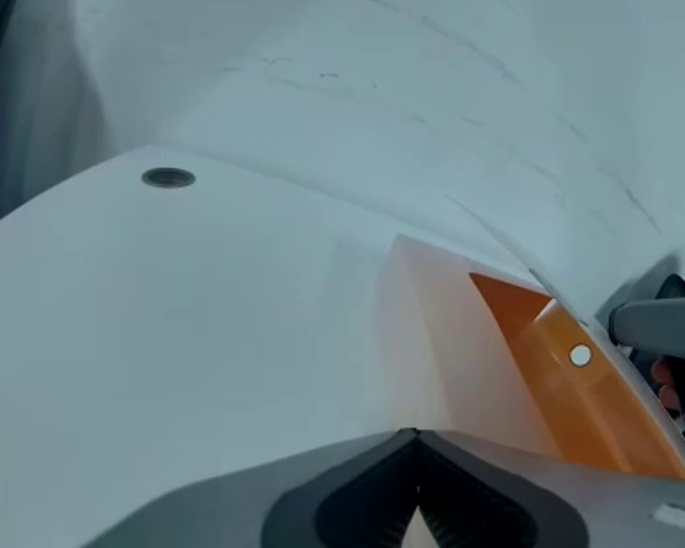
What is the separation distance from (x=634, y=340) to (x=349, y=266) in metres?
0.273

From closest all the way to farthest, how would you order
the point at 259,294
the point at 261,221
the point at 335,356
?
1. the point at 335,356
2. the point at 259,294
3. the point at 261,221

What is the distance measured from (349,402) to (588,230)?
27.32 inches

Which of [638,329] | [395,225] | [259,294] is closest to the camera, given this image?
[638,329]

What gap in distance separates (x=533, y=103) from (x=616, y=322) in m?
0.476

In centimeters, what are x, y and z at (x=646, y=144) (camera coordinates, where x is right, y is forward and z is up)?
(67.0, 33.6, 34.3)

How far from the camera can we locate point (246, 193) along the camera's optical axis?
37.6 centimetres

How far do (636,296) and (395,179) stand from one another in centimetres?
97.3

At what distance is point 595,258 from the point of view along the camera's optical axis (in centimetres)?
51.6

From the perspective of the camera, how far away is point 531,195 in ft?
1.473

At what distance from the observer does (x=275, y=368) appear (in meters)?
0.185

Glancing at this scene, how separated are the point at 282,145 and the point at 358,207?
16.3cm

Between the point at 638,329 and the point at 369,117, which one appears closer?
the point at 638,329

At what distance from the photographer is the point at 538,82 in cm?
33.5

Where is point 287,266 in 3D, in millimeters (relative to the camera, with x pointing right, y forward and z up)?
(-55, 277, 8)

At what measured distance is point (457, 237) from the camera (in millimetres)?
511

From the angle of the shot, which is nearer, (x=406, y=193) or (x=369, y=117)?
(x=369, y=117)

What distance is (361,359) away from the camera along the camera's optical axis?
21.2 cm

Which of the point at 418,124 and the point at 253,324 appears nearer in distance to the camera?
the point at 253,324

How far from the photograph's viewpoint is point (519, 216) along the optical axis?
1.560 ft

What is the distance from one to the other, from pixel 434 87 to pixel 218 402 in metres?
0.485

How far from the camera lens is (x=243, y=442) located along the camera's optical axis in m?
0.139

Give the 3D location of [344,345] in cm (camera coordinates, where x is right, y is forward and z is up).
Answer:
(0.0, 21.9, -5.9)
